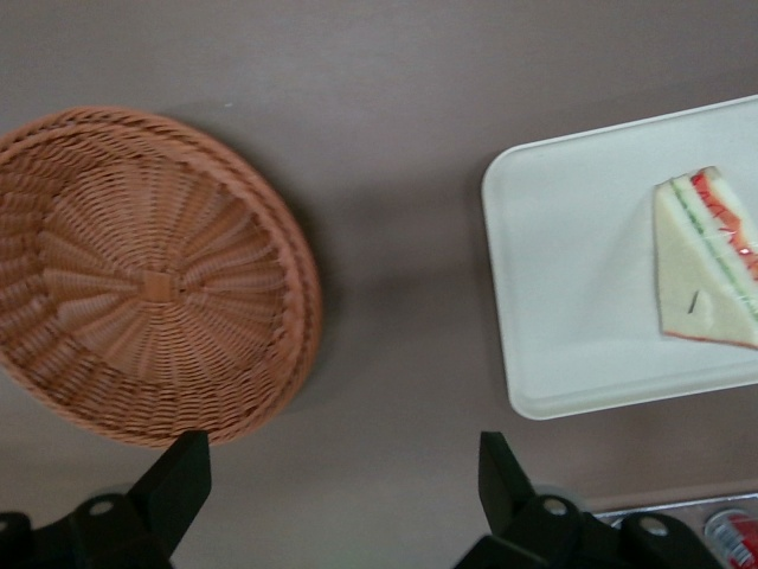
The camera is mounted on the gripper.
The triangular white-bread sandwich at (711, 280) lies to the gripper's right.
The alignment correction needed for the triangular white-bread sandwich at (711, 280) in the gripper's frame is 26.7 cm right and 2.8 cm up.
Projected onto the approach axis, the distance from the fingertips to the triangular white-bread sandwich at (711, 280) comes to 19.4 cm.
